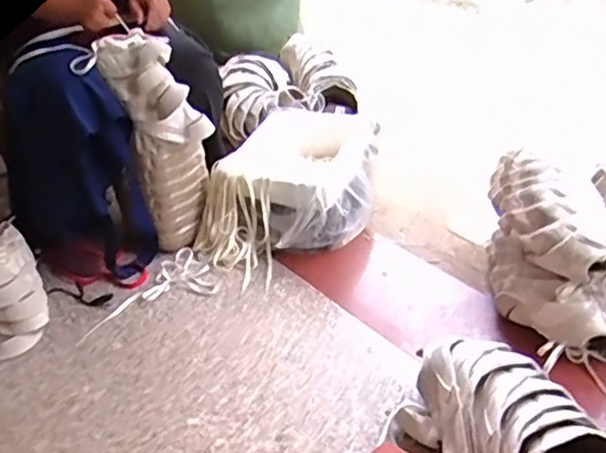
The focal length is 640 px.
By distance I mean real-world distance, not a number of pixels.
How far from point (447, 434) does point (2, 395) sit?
780mm

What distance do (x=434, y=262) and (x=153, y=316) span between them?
593mm

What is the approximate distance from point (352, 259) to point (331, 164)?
1.032 feet

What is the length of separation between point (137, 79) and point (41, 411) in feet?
2.068

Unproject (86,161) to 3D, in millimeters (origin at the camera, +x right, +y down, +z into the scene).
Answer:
(-442, -133, 1299)

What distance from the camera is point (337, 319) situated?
3.945 ft

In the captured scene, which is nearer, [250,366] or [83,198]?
[250,366]

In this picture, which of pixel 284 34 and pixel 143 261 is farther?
pixel 284 34

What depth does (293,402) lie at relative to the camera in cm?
104.9

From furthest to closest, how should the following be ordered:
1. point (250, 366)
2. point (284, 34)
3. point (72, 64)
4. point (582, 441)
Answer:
point (284, 34)
point (72, 64)
point (250, 366)
point (582, 441)

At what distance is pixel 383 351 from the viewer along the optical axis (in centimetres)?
113.1

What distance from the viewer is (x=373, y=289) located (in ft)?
4.199

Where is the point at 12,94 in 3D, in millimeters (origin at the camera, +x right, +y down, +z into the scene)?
(-587, -268, 1289)

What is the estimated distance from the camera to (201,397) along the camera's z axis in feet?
3.545

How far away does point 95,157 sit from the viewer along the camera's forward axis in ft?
4.238

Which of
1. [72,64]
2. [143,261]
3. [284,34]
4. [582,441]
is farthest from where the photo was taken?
[284,34]

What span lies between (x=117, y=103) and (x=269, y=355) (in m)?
0.569

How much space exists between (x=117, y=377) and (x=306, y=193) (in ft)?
1.664

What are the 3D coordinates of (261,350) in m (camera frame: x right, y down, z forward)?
(-0.075, 0.226, 1.159)

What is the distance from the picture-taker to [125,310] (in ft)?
4.206

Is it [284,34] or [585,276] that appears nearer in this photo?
[585,276]

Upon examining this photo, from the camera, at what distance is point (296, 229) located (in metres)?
1.338

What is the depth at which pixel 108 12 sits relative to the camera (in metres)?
1.303
